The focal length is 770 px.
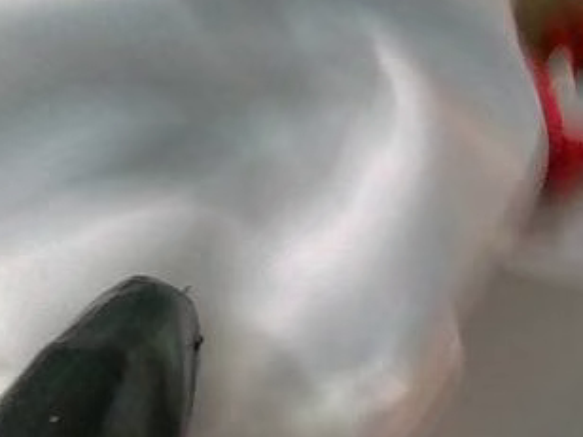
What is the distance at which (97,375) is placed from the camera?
0.07 m

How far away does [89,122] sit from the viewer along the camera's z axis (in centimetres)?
11.9

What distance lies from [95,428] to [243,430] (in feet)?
0.15

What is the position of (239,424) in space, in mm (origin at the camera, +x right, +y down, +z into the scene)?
(-7, 30, 110)

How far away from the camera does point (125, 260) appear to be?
0.377 ft

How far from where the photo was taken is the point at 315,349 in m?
0.11

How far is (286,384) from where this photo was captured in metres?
0.11

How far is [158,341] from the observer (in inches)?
3.32

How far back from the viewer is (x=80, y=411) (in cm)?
6.9

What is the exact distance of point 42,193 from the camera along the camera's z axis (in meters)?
0.12

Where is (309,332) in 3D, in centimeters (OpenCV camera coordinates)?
(0.3, 1.7, 11.4)

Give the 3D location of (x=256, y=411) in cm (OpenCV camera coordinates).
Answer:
(-0.5, 2.8, 11.0)

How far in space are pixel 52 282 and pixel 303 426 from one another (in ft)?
0.14

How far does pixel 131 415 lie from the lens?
0.07 meters
